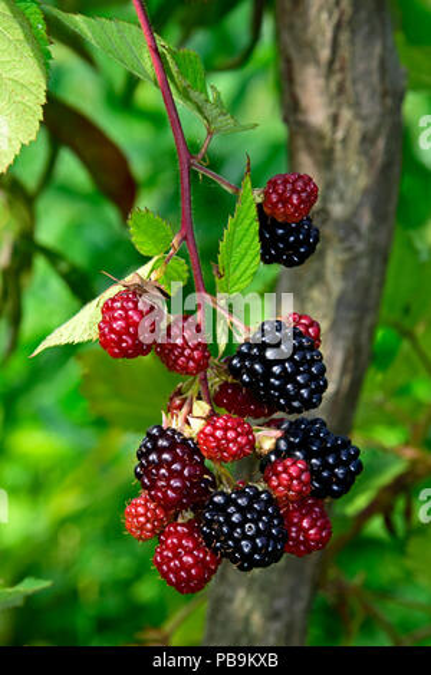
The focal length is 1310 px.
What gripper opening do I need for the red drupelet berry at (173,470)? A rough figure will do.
21mm
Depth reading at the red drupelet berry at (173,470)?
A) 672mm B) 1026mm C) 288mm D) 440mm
C) 288mm
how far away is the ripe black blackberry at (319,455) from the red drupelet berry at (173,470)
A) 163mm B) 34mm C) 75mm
B) 34mm
